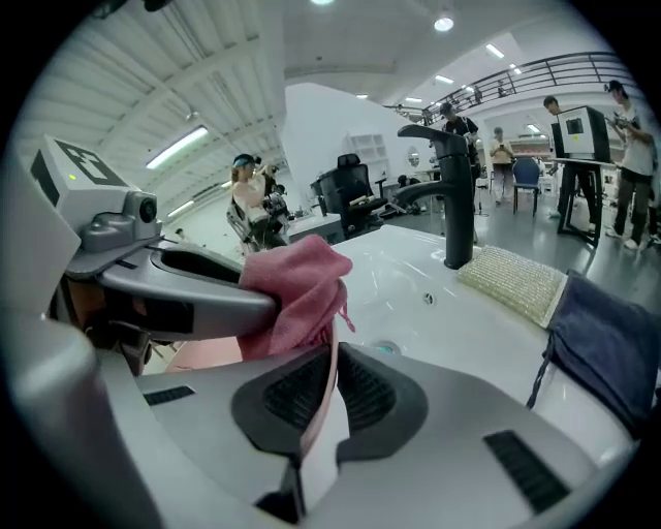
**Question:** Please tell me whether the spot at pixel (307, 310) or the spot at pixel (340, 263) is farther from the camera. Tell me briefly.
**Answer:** It would be the spot at pixel (340, 263).

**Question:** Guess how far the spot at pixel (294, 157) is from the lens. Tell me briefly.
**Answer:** Depth: 253.4 centimetres.

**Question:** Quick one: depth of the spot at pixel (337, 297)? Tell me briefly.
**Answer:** 10.9 centimetres, roughly.

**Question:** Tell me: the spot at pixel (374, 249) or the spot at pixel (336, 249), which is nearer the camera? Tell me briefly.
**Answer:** The nearer one is the spot at pixel (374, 249).

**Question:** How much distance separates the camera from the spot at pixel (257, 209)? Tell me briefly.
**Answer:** Somewhere near 137.4 centimetres.

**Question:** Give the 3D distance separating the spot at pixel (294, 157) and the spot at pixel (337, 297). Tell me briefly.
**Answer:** roughly 327.7 centimetres

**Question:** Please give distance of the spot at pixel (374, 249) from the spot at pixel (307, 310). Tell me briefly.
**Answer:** 30.6 centimetres

